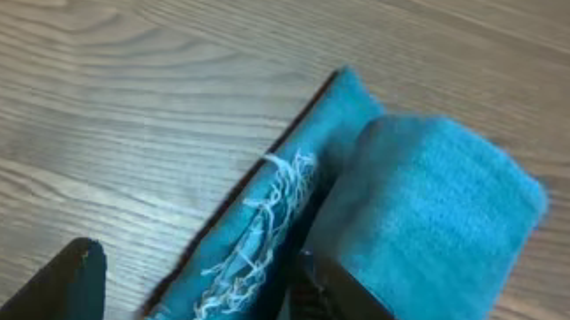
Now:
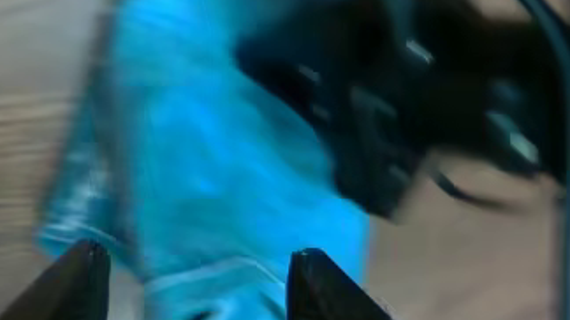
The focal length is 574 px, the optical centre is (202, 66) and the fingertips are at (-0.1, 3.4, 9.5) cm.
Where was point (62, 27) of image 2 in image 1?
[219, 160]
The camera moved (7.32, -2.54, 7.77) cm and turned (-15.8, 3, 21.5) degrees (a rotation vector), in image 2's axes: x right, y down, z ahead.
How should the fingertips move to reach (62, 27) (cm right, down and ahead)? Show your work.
Same point in image 1: (219, 160)
Lens distortion: small
Corrected for the turn = (219, 160) rotated by (15.8, -3, -21.5) degrees = (193, -3)
Disparity in x = 193 - 62 = 131 px
Pixels from centre = 193 - 202 = -9 px
Depth = (focal length × move right - pixels from centre × move ahead) / disparity = (574 × 7.32 - (-9) × 7.77) / 131 = (4201.68 - (-69.93)) / 131 = 4271.61 / 131 = 32.6 cm
Right of the camera = (x - centre x) × depth / focal length = (62 - 202) × 32.6 / 574 = -8.0 cm
Down from the camera = (y - centre y) × depth / focal length = (27 - 66) × 32.6 / 574 = -2.2 cm
From the fingertips = (right, down, depth) - fingertips = (-8.0, -2.2, 32.6) - (-0.1, 3.4, 9.5) = (-7.9, -5.6, 23.1) cm
If I closed now, would that point be between the fingertips? no
